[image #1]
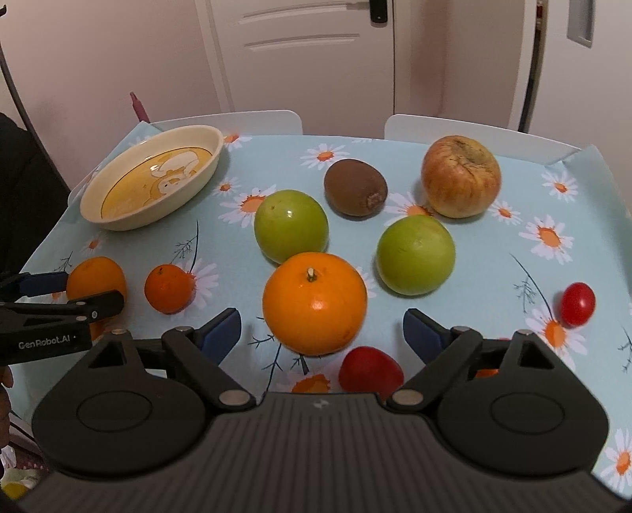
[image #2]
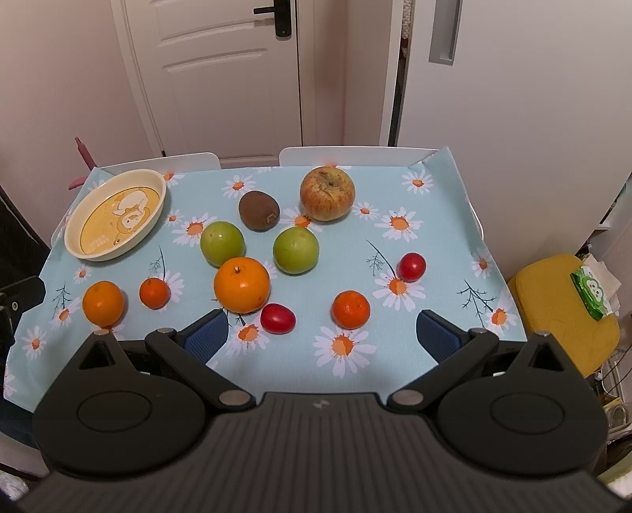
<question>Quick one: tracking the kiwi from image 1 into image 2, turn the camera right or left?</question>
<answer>left</answer>
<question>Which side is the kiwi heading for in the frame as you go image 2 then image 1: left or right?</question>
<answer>right</answer>
